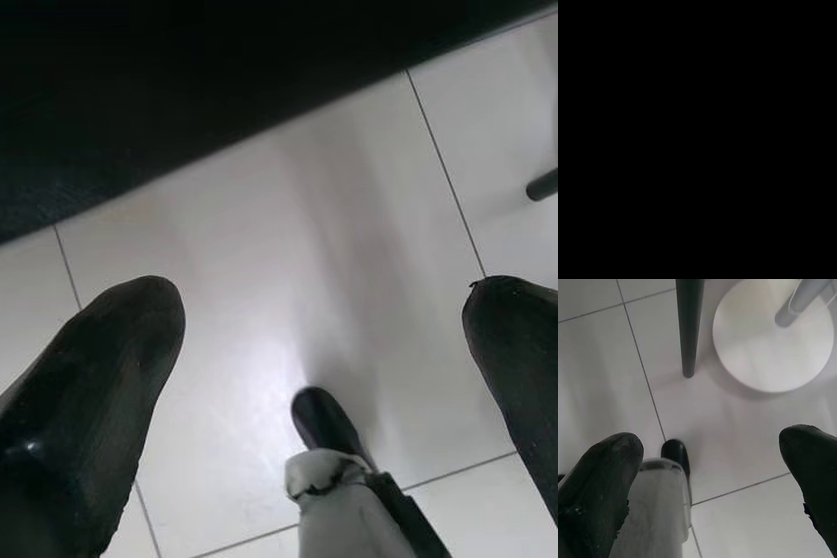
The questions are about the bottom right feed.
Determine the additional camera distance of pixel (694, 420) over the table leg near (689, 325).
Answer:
29.4 cm
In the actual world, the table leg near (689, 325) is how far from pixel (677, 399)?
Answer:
31.0 cm
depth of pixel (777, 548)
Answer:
61.0 cm
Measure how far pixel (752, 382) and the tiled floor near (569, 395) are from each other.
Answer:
47.1 cm
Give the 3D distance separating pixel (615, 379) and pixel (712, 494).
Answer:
39.5 cm
